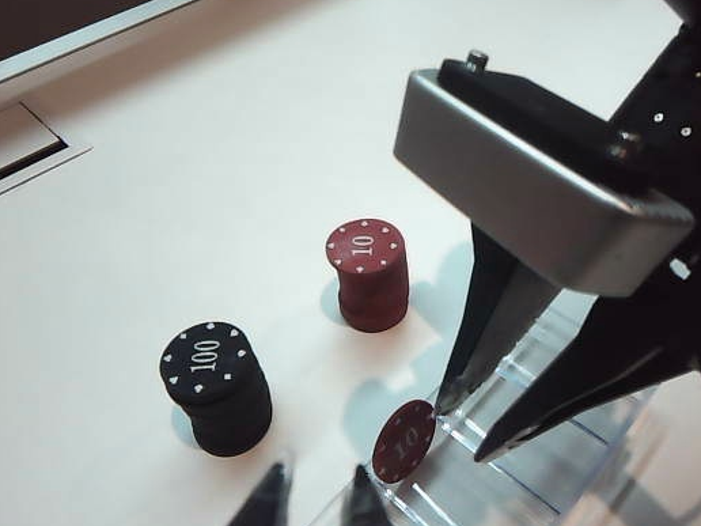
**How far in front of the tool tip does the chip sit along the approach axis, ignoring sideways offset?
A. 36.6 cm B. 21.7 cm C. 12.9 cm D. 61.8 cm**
C. 12.9 cm

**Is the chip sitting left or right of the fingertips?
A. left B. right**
B. right

